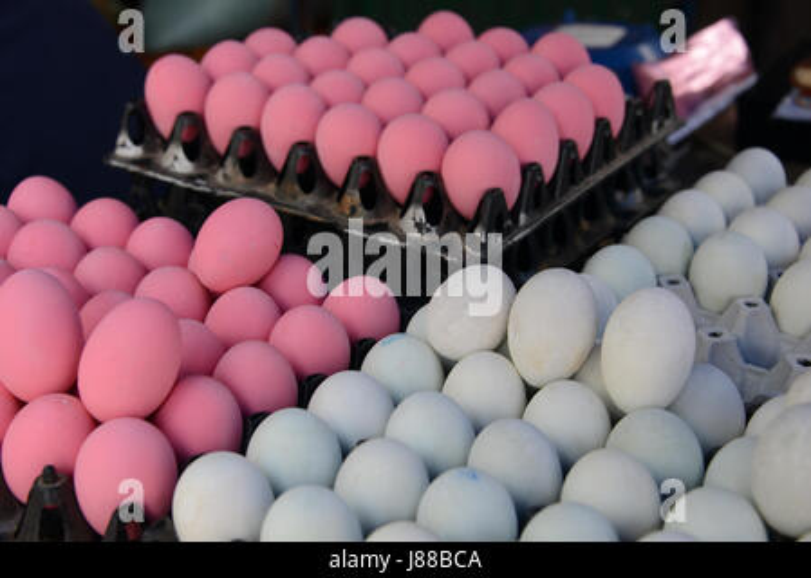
The white egg at 649,351 sits 68.9 cm from the camera.
The range from the camera to the spot at 620,120 is 98.0 cm.
In this image, the spot at 266,73 is behind the pink egg at 130,360 by roughly 33.3 cm.
Judging by eye, the spot at 405,186 is 88.4 cm from the camera.
Along the camera's viewing axis, the spot at 214,286 is 81.0 cm out.
The white egg at 649,351 and the spot at 214,286 are 26.0 cm apart.
